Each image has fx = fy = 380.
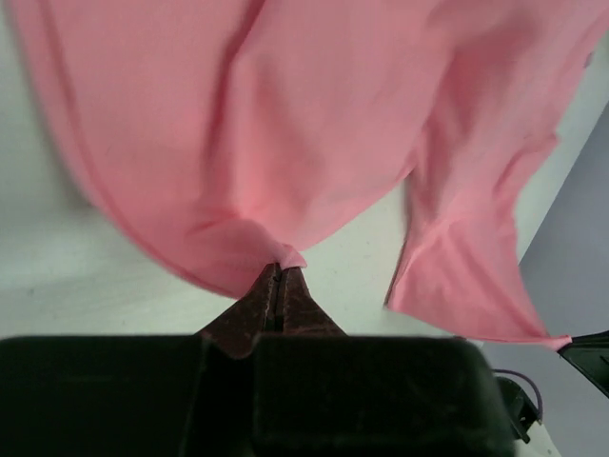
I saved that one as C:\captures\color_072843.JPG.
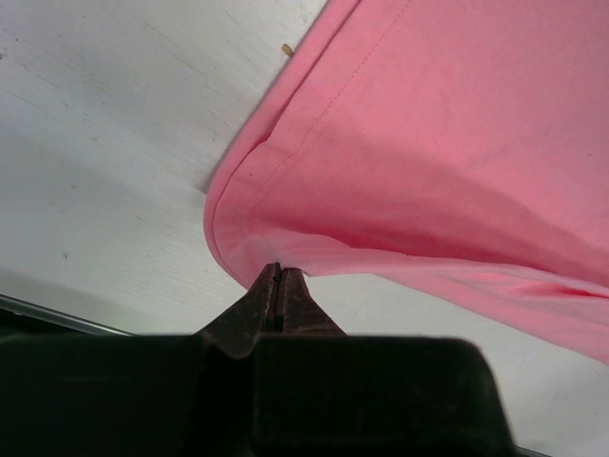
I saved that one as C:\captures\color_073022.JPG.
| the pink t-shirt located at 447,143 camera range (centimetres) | 20.9 |
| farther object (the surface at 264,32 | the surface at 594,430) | surface at 594,430 |
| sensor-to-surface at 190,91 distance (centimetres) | 17.1 |
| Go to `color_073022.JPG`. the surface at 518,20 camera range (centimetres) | 17.6 |
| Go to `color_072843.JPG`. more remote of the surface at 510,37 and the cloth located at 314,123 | surface at 510,37 |
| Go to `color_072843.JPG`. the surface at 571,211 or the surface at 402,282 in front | surface at 402,282 |
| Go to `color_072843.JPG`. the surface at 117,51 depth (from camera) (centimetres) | 13.3 |
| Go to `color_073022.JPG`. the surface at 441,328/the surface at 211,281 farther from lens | surface at 441,328 |
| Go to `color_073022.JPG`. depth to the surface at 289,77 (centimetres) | 17.4 |
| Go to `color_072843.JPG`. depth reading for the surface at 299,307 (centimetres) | 9.8 |
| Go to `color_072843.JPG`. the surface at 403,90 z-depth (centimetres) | 24.4 |
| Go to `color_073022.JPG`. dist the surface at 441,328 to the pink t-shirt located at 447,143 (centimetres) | 17.3 |
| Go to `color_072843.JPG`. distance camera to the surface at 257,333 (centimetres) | 8.1 |
